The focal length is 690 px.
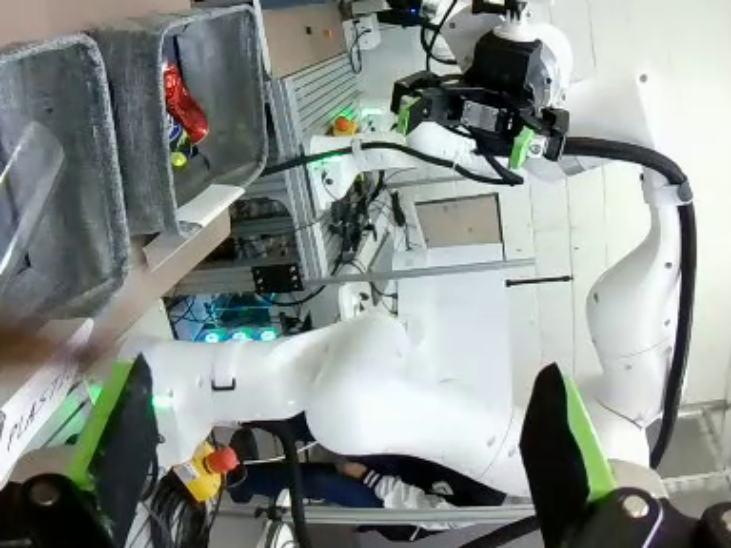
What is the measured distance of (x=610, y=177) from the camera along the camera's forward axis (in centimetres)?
361.4

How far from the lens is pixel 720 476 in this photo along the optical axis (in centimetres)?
411.0

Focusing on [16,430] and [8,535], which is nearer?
[8,535]

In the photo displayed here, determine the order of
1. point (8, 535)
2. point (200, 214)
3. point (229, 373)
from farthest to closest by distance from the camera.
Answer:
point (229, 373)
point (200, 214)
point (8, 535)

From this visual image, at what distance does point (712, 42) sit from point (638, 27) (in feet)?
1.453

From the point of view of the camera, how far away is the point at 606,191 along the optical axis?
143.46 inches

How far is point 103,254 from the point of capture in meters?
0.566

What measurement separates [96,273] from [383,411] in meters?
0.362

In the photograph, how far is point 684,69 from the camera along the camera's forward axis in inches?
133.78

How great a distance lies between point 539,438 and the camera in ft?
0.438

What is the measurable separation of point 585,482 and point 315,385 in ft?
2.383

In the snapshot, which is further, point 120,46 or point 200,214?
point 200,214

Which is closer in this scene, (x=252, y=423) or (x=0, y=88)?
(x=0, y=88)

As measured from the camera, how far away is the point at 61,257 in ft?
1.879

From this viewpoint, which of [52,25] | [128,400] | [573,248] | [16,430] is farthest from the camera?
[573,248]

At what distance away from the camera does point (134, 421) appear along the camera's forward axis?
12.9 cm

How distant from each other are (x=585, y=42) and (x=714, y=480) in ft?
9.592

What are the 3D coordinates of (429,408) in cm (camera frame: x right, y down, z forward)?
(7.4, 15.4, 78.2)

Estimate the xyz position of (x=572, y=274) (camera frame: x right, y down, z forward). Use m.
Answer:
(1.191, 0.018, 3.865)

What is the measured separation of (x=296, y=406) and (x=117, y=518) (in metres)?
0.745

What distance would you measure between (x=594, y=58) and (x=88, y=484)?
3785 millimetres

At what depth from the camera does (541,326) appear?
13.267 ft

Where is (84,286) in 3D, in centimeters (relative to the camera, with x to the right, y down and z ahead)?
(-24.5, 1.4, 57.1)
